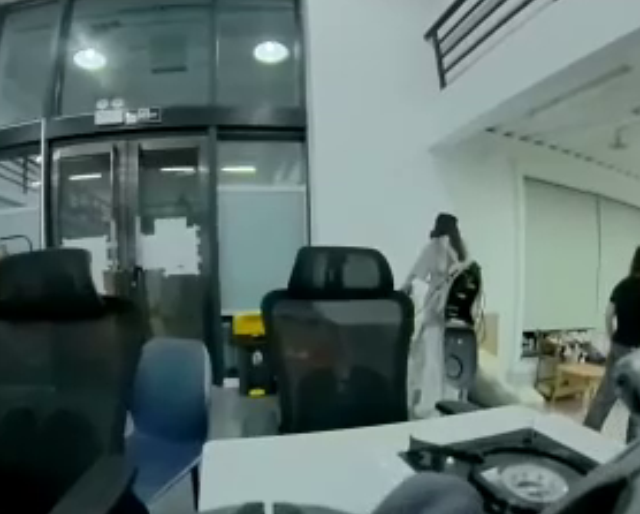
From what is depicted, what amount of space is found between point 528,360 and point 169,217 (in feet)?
13.86

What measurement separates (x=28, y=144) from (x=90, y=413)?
349.1 centimetres

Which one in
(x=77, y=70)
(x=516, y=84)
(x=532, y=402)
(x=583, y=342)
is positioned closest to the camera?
(x=516, y=84)

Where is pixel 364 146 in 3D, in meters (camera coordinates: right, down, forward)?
(0.434, -1.059, 3.380)

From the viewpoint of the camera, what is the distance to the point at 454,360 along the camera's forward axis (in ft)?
7.97

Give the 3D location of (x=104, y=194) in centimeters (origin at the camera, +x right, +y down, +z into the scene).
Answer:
(-198.9, -66.4, 294.9)

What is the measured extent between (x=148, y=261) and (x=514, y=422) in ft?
10.26

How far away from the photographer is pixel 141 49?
125.05 inches

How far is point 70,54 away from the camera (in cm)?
299.0

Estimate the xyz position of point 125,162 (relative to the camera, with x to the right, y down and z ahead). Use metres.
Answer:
(-1.791, -0.962, 3.011)

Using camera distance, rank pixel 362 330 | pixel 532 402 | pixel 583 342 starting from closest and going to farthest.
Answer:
pixel 362 330, pixel 532 402, pixel 583 342

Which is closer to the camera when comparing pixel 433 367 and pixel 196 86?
pixel 433 367

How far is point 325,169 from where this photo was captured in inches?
129.26

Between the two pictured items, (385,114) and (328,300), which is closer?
(328,300)

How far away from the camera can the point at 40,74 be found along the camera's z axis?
2.89 m

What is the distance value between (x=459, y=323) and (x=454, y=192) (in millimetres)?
1631

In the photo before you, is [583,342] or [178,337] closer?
[178,337]

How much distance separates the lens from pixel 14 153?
2.75m

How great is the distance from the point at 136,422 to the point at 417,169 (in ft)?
10.70

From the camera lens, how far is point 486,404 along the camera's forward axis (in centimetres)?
273.1

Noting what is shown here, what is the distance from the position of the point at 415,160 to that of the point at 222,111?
6.253ft

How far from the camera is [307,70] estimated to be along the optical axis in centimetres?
337.8

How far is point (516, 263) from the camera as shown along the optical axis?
3.73 metres
